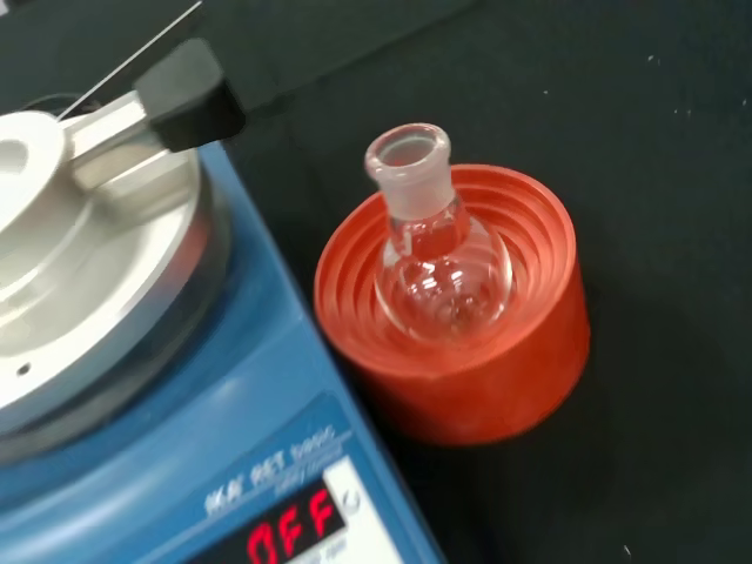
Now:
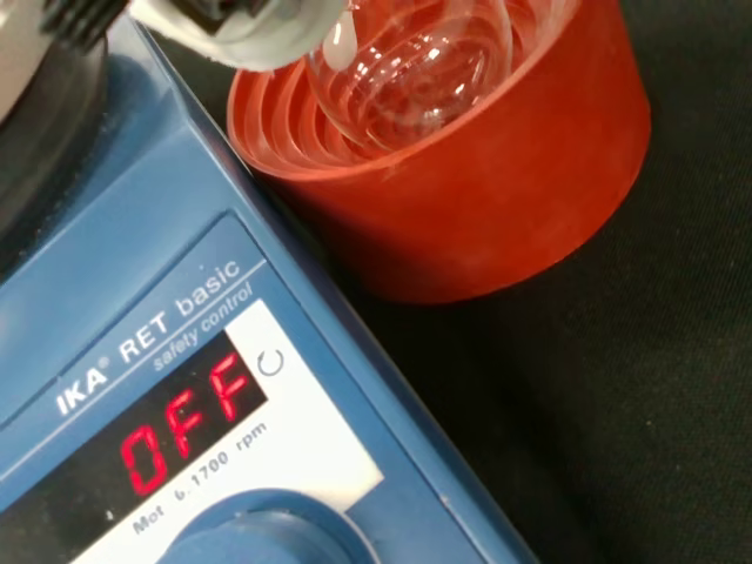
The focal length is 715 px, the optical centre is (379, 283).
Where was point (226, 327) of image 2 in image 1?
[323, 471]
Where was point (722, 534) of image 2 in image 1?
out of view
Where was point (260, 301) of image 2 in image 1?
[347, 457]
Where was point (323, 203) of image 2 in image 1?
[379, 382]
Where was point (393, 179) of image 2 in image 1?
[430, 383]
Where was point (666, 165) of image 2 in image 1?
[594, 379]
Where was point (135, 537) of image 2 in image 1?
out of view
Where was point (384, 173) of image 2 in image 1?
[426, 380]
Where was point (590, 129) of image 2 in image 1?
[552, 364]
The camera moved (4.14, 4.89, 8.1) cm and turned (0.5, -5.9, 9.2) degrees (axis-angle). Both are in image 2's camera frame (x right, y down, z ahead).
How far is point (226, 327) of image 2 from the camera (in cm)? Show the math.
Match in image 1: (323, 471)
Lens distortion: small
Corrected for the turn = (323, 471) rotated by (-0.5, 5.9, -9.2) degrees = (428, 478)
Shift in x = 428 - 226 = 202 px
Pixels from centre = 428 - 379 = 49 px
Depth = (focal length × move right - pixels from centre × move ahead) / shift = (715 × 4.14 - 49 × 8.1) / 202 = (2960.1 - 396.9) / 202 = 2563.2 / 202 = 12.7 cm
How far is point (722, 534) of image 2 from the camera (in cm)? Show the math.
Match in image 1: out of view, so can't triangulate
Estimated depth ≈ 11.9 cm
